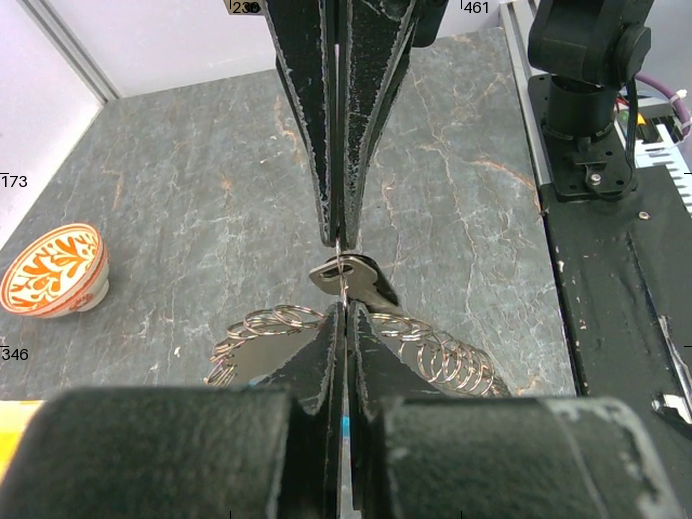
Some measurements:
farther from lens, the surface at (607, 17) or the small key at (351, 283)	the surface at (607, 17)
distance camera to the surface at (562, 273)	362 millimeters
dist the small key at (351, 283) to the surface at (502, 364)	215 millimeters
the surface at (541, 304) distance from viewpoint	351 millimeters
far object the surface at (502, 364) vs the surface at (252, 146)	the surface at (252, 146)
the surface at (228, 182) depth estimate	549 millimeters
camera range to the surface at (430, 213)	437 millimeters
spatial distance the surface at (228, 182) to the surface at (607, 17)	431 millimeters
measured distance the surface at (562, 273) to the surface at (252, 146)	422 millimeters
